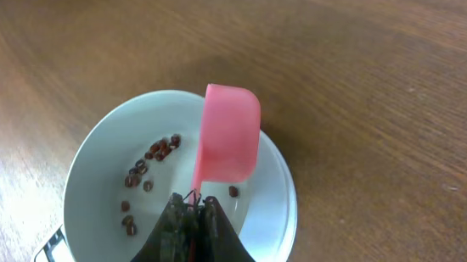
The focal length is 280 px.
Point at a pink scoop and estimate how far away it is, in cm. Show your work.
Position in the image: (230, 118)
Opposite edges: (223, 181), (236, 87)
Size in pixels = √((236 − 223)² + (181 − 87)²) = 95 px
Real size ≈ 4.0 cm
Distance from the camera = focal length × real size ÷ size in pixels = 280 × 4.0 ÷ 95 = 11.8 cm
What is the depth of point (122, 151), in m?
0.21
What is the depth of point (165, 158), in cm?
21.2
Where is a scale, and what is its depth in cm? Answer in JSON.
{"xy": [51, 248], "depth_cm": 23.8}
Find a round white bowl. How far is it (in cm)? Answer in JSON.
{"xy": [160, 114], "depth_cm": 20.1}
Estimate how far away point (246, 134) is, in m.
0.11
